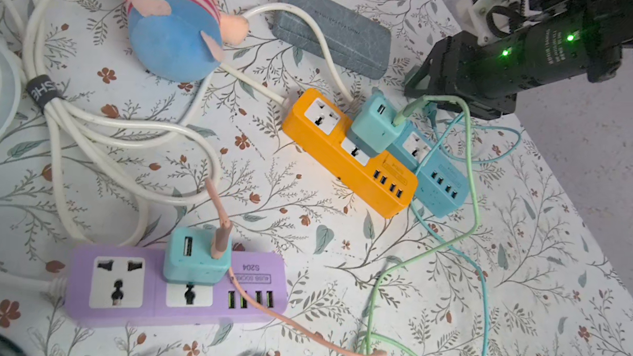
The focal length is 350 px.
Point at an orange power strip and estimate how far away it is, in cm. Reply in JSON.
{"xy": [379, 179], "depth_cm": 36.5}
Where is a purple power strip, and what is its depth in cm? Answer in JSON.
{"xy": [119, 291], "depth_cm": 23.7}
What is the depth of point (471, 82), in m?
0.40
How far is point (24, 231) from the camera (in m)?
0.26
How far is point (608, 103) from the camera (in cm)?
53.9
